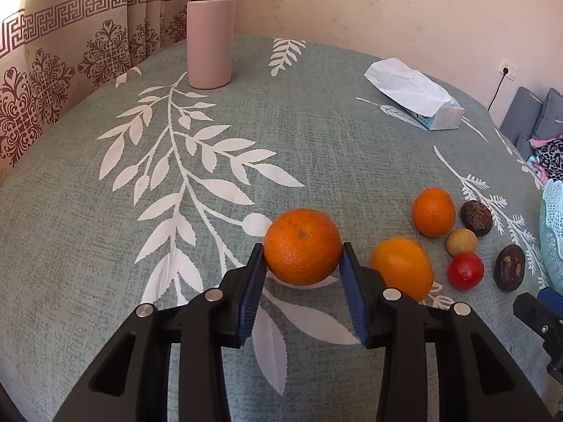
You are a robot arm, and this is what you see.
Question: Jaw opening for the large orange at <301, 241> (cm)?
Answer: About 3.6 centimeters.

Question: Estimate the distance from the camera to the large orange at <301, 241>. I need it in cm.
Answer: About 10.4 centimeters.

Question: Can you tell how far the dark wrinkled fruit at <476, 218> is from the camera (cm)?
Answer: About 17.4 centimeters.

